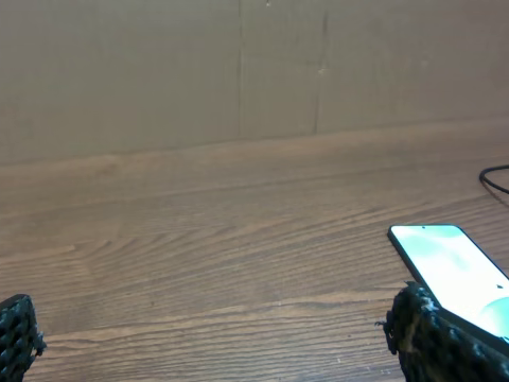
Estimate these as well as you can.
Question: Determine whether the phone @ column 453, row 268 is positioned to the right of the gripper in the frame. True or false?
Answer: true

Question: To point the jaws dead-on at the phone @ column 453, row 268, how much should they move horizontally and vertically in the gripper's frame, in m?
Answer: Right: 0.23 metres, down: 0.13 metres.

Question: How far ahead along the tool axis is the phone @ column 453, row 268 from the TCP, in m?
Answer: Approximately 0.18 metres.

